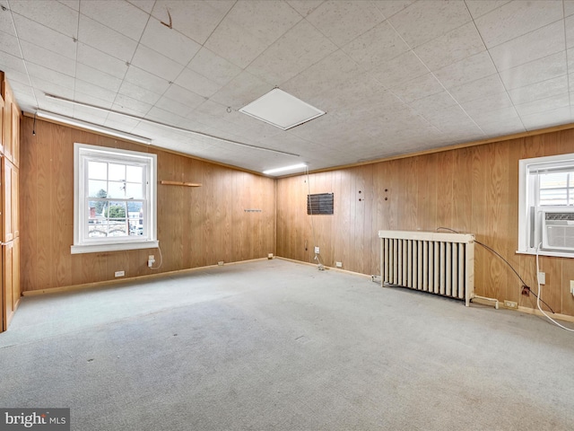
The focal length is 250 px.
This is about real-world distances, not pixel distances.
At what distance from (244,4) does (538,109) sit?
289cm

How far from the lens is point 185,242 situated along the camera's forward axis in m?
5.12

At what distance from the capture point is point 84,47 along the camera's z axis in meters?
2.01

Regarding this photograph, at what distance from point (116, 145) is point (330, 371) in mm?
4721

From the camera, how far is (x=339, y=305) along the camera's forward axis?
10.6 feet

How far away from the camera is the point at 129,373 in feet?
5.99

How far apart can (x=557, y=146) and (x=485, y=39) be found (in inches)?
91.3

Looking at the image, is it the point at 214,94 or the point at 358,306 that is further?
the point at 358,306

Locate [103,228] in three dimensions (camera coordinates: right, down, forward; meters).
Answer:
(-3.13, 0.22, 4.27)

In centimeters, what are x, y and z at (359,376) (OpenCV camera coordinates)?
(52, 116, 180)

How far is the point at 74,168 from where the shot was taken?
3922mm

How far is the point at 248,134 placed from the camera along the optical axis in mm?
3646

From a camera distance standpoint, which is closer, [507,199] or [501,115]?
[501,115]

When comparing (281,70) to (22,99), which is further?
(22,99)

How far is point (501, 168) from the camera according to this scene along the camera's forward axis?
327 cm

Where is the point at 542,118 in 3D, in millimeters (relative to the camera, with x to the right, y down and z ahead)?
(2709, -1024, 2658)

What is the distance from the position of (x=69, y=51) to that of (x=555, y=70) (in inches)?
150

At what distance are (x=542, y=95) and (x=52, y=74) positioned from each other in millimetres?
4574

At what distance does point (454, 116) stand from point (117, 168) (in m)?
5.09

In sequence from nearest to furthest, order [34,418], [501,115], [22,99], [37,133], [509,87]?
1. [34,418]
2. [509,87]
3. [501,115]
4. [22,99]
5. [37,133]

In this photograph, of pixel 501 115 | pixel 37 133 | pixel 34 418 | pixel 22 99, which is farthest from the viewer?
pixel 37 133

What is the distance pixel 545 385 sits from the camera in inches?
67.6

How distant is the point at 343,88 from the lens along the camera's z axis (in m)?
2.29
